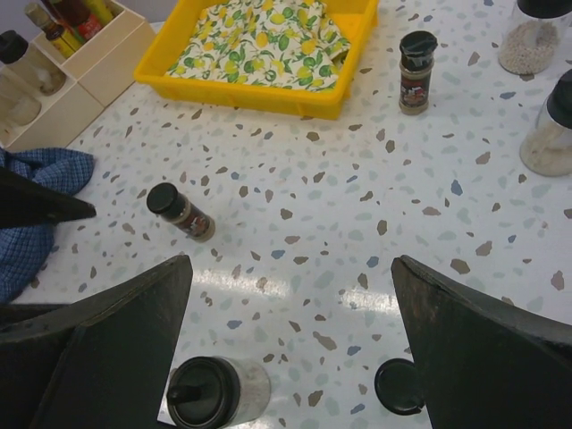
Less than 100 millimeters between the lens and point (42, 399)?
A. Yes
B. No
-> A
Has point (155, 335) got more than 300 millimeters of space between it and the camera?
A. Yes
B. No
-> B
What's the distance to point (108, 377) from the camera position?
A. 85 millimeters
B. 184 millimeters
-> A
